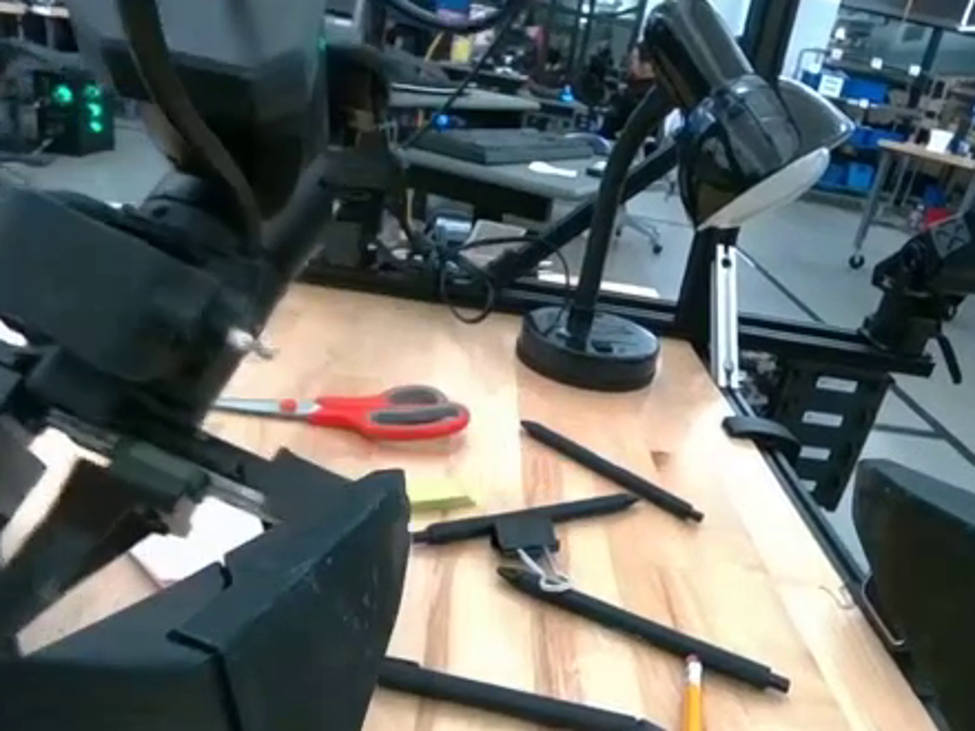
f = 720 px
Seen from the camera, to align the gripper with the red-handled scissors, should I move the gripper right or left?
left
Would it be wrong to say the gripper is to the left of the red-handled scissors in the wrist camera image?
yes
